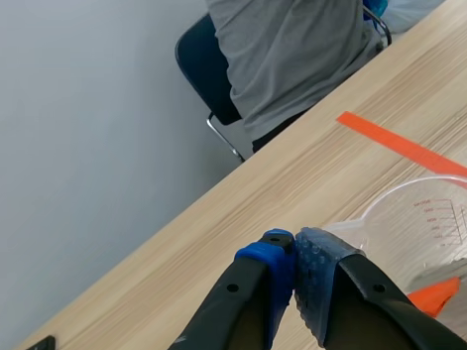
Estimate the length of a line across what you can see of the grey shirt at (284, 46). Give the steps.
Real size ~ 30.0 cm
Endpoints: (229, 61), (367, 25)
Apparent size = sqrt((367 - 229)**2 + (61 - 25)**2) = 143 px
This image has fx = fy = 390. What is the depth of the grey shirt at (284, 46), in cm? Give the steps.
Distance from the camera = focal length * real size / apparent size = 390 * 30.0 / 143 = 81.8 cm
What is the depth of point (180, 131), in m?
0.96
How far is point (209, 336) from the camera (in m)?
0.07
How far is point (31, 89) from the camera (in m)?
0.69
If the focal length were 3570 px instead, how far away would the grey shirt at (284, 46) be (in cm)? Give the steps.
Distance from the camera = focal length * real size / apparent size = 3570 * 30.0 / 143 = 749.0 cm
